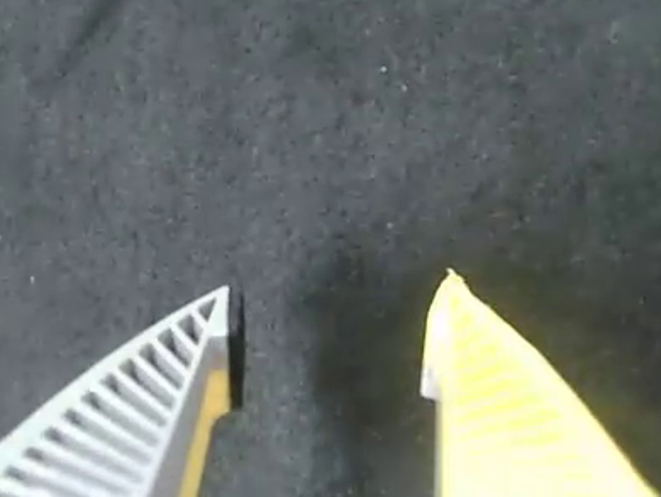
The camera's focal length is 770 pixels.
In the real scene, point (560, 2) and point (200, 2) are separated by 6.6 centimetres, point to point.
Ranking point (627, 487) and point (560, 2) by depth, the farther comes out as point (560, 2).
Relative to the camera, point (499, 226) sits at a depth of 13.5 centimetres.
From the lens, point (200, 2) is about 14.6 centimetres away.
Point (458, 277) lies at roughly 13.4 centimetres from the camera.
